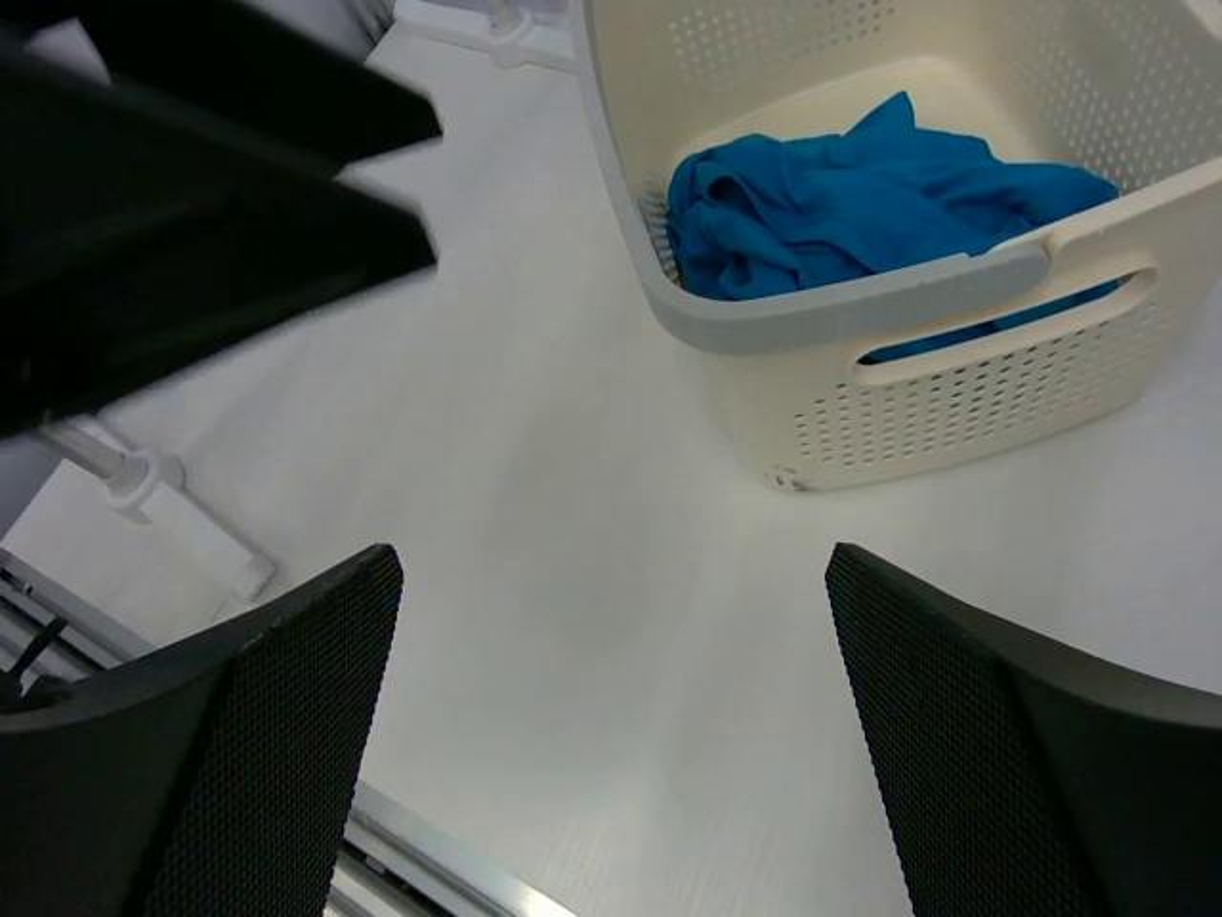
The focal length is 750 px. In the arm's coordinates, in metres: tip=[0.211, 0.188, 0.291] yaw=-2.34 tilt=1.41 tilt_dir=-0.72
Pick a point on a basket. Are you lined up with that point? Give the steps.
Basket: pixel (1104, 86)
Where the gripper would land if lowered vertically: (798, 766)
Error right in the image ≈ 0.217 m
Error up in the image ≈ 0.316 m
Image right, in the arm's axes = (cos(yaw), sin(yaw)) = (cos(-2.34), sin(-2.34)) = (-0.696, -0.718)
Image up, in the arm's axes = (-sin(yaw), cos(yaw)) = (0.718, -0.696)
Move = error right · image right + error up · image up = 0.217 · (-0.696, -0.718) + 0.316 · (0.718, -0.696) = (0.076, -0.376) m
Target = tip + move = (0.211, 0.188) + (0.076, -0.376) = (0.287, -0.188) m
Distance to move = √(0.076² + (-0.376)²) = 0.384 m
Lined up (within 0.02 m)? 0.384 ≥ 0.02, so no
